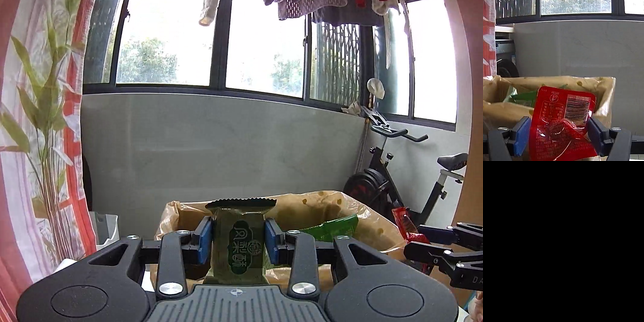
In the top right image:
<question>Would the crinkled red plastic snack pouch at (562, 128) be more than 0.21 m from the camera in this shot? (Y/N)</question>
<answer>N</answer>
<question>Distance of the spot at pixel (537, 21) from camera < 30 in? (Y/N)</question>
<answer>N</answer>
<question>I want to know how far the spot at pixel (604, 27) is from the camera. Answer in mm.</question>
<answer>1402 mm</answer>
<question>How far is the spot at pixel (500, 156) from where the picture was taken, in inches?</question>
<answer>3 in</answer>
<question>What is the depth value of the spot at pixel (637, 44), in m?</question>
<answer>1.36 m</answer>
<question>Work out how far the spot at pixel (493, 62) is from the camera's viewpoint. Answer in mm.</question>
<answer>914 mm</answer>
